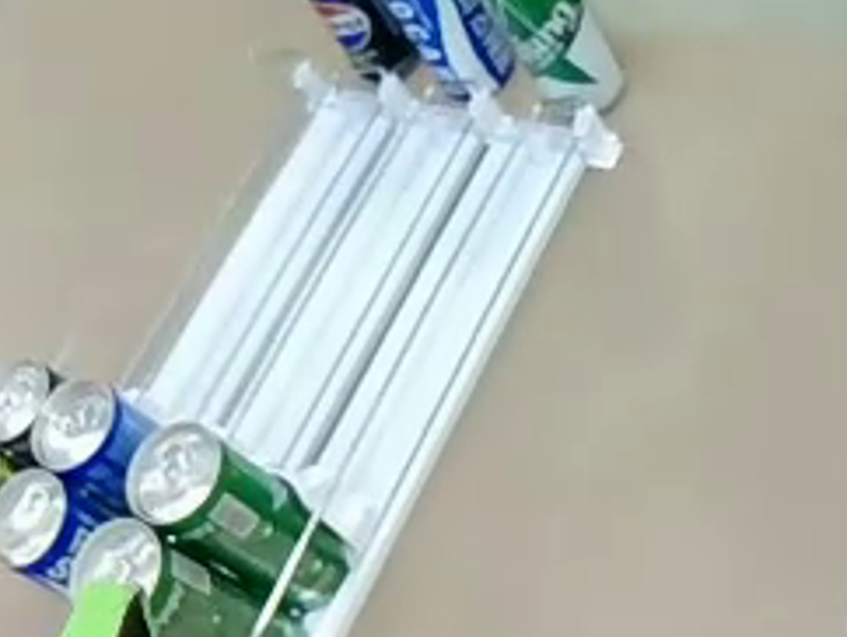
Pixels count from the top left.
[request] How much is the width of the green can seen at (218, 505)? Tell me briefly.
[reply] The physical width of the green can seen at (218, 505) comes out to 50 mm.
